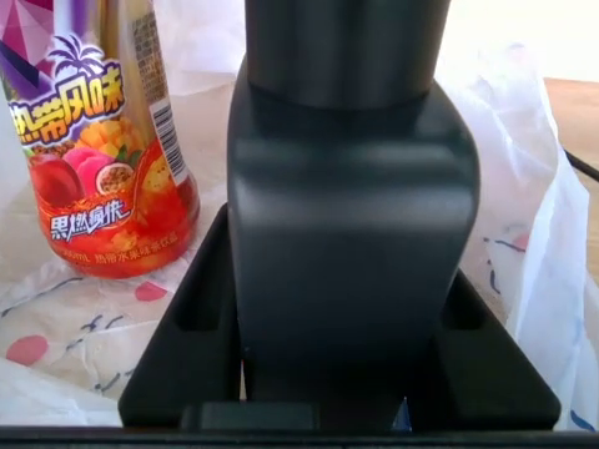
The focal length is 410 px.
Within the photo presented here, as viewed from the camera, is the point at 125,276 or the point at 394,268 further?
the point at 125,276

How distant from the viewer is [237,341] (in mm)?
86

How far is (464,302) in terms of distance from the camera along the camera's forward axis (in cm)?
9.3

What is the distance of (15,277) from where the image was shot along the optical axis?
159 millimetres

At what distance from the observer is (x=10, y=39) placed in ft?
0.337

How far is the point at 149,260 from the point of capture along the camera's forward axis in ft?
0.541

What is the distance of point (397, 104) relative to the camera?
0.213 feet

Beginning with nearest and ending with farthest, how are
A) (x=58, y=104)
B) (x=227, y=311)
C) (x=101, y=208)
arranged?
1. (x=227, y=311)
2. (x=58, y=104)
3. (x=101, y=208)

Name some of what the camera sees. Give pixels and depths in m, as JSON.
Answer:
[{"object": "black handheld scanner", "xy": [350, 225], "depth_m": 0.059}, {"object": "thin white plastic shopping bag", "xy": [537, 250], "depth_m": 0.129}]

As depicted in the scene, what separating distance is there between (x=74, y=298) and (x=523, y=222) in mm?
168

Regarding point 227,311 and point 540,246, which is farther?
point 540,246

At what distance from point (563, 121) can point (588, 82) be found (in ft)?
0.302

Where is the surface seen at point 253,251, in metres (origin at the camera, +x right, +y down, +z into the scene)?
(-0.007, 0.004, 0.062)

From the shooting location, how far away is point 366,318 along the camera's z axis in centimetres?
7.1

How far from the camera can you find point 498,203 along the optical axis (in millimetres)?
157

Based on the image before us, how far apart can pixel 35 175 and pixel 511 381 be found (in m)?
0.145

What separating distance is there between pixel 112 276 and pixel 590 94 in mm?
377

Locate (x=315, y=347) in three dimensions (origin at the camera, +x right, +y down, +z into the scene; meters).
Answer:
(0.003, 0.023, 0.075)
